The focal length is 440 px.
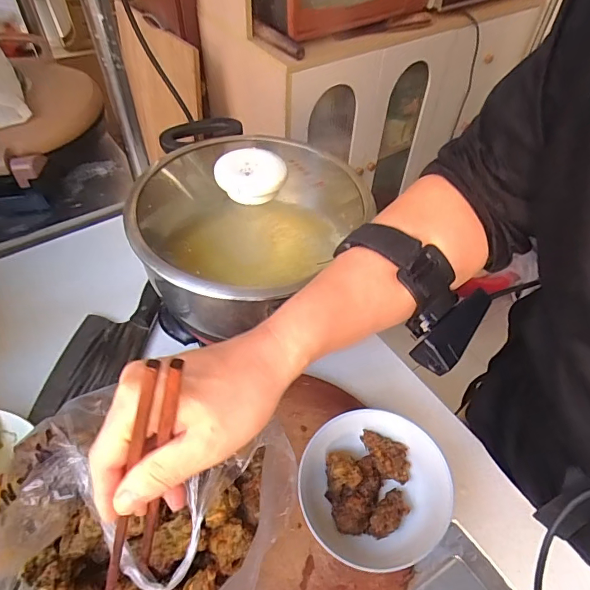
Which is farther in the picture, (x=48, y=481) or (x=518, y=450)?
(x=518, y=450)

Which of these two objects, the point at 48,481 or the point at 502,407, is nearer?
the point at 48,481

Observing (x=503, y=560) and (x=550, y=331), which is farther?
(x=503, y=560)

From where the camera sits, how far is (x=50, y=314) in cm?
58.5

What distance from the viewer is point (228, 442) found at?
9.08 inches

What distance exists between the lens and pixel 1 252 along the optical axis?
0.628 m

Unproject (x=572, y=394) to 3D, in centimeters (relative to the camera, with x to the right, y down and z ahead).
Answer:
(19.5, 7.1, 29.6)

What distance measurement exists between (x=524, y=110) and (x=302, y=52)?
0.835 meters

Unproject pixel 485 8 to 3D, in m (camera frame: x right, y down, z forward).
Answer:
(0.519, -0.767, 1.232)

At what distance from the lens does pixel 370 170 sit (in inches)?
53.69

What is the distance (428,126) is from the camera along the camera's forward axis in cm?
148.1

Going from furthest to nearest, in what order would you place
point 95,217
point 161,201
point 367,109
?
point 367,109 > point 95,217 > point 161,201

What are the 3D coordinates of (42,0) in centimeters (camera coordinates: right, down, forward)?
(-67.8, -78.9, 129.9)

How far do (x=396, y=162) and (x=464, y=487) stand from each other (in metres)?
1.198

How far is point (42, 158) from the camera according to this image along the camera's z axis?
2.094ft

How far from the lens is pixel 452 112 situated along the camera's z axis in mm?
1514

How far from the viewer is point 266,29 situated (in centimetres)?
102.0

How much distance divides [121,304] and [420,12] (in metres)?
1.039

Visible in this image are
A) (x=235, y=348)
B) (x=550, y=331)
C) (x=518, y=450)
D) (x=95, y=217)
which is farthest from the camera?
(x=95, y=217)

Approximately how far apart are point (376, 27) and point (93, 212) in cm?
82.4

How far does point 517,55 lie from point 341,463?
5.209 ft

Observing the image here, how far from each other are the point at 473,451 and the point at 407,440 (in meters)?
0.119

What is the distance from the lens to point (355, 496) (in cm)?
38.2
